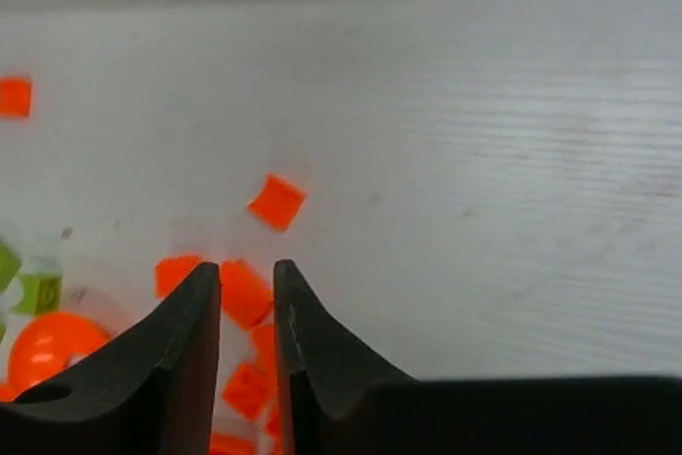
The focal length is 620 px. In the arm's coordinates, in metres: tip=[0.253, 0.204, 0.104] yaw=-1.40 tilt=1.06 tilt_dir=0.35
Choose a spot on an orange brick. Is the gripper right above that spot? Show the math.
Orange brick: at (231, 454)
Spot straight below the gripper: (321, 279)
Error right in the image ~ -0.035 m
Error up in the image ~ -0.063 m
Image right, in the arm's axes = (cos(yaw), sin(yaw)) = (cos(-1.40), sin(-1.40)) = (0.170, -0.985)
Image up, in the arm's axes = (-sin(yaw), cos(yaw)) = (0.985, 0.170)
Move = error right * image right + error up * image up = -0.035 * (0.170, -0.985) + (-0.063) * (0.985, 0.170) = (-0.068, 0.024) m
Target = tip + move = (0.253, 0.204) + (-0.068, 0.024) = (0.185, 0.228) m
Distance to move = sqrt((-0.068)**2 + 0.024**2) = 0.072 m
Lined up (within 0.02 m)? 0.072 >= 0.02, so no
